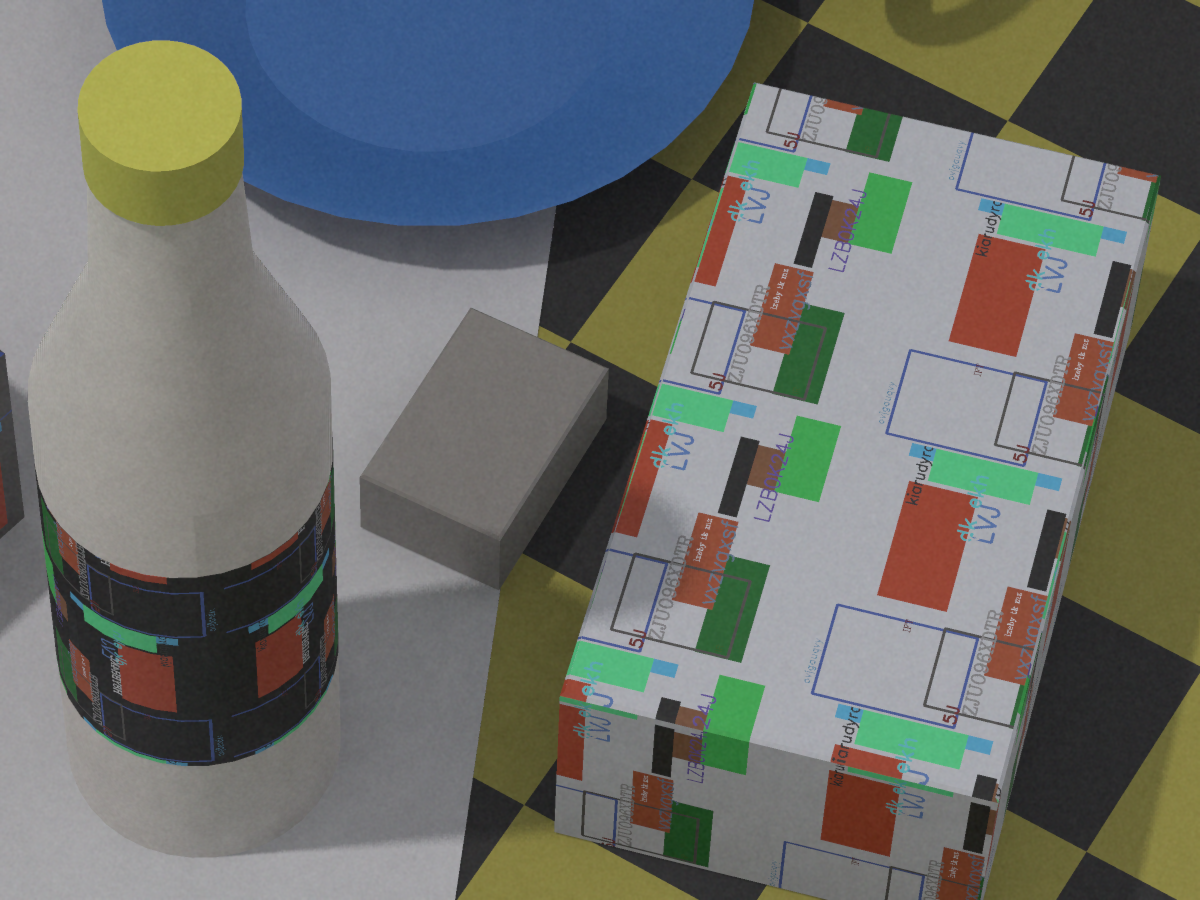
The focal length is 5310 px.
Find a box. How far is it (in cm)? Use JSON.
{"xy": [853, 506], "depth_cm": 113.3}
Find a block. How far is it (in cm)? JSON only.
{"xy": [483, 448], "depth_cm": 118.3}
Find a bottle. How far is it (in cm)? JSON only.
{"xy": [185, 482], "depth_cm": 102.9}
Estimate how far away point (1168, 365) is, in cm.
122.7
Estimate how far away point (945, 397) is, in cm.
114.8
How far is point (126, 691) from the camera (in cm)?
109.5
